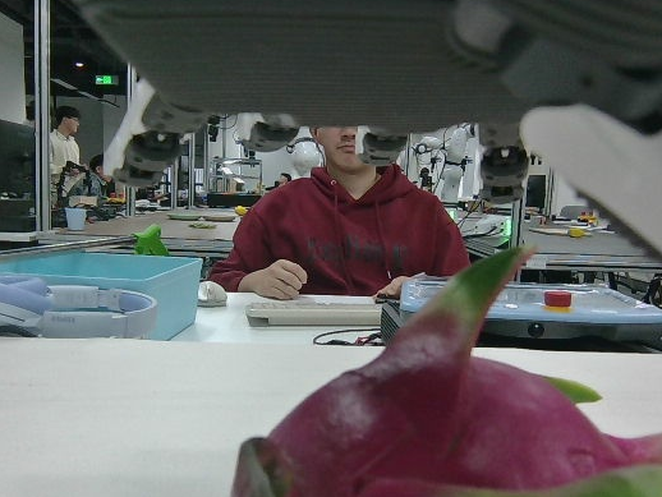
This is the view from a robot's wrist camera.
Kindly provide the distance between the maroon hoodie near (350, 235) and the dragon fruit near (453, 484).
around 128.4 cm
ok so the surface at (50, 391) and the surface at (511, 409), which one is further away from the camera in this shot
the surface at (50, 391)
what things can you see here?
dragon fruit, headphones, light blue bin, keyboard, mouse, person in a hoodie, red button
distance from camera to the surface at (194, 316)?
around 94.8 cm
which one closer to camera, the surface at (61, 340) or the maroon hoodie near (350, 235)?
the surface at (61, 340)
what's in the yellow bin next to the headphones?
the bin by the headphones is light blue, not yellow, and something green is sticking up from it.
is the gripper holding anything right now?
no, nothing
